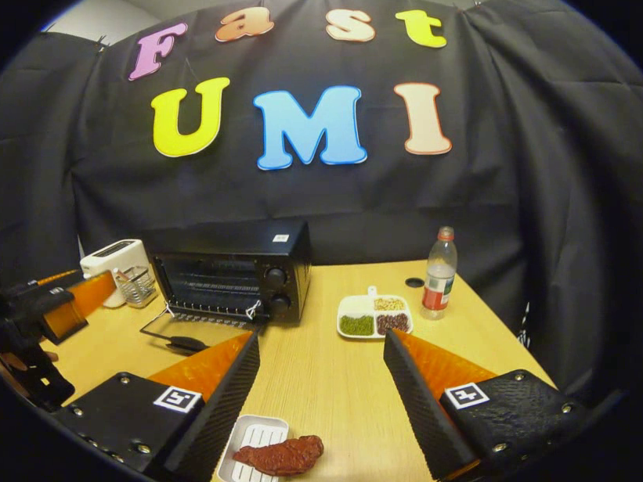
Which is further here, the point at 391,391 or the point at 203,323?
the point at 203,323

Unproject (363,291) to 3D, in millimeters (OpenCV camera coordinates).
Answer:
(104, 144, 614)

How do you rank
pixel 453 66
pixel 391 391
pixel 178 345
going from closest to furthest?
pixel 391 391
pixel 178 345
pixel 453 66

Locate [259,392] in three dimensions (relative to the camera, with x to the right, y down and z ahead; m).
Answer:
(-0.095, 0.271, 0.321)

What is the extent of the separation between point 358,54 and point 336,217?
660 millimetres

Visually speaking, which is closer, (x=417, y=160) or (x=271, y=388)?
(x=271, y=388)

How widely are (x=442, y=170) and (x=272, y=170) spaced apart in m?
0.54

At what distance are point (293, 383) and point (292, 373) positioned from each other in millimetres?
24

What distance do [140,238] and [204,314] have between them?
58.7 cm

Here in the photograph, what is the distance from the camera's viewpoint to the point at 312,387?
1.085ft

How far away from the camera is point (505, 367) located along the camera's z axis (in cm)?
29.0

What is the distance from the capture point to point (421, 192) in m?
0.74

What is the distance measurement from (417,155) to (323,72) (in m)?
0.44

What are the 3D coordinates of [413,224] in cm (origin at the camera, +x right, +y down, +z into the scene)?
(29.0, -5.8, 75.8)

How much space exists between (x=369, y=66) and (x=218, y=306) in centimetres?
91.8

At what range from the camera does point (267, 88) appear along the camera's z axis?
66.5 centimetres

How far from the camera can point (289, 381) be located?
0.35 meters

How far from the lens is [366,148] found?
0.71 meters

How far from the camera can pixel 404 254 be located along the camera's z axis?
78.0 centimetres

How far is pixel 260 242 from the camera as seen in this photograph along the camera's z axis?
1.654ft

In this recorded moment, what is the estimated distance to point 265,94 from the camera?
670mm

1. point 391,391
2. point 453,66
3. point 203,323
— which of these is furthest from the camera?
point 453,66

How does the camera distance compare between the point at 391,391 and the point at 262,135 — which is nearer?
the point at 391,391
